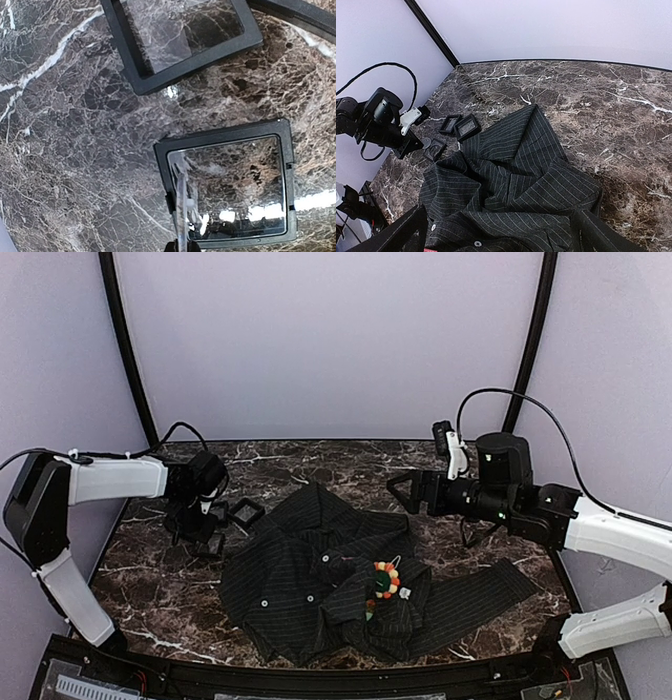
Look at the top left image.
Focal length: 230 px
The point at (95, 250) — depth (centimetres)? Roughly 8.1 centimetres.
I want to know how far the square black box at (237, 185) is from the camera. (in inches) Roughly 4.6 inches.
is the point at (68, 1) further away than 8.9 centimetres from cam Yep.
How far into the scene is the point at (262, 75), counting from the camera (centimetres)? Roughly 10.5 centimetres.
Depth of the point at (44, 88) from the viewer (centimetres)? Roughly 15.2 centimetres.
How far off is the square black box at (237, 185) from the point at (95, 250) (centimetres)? Roughly 7.8 centimetres.
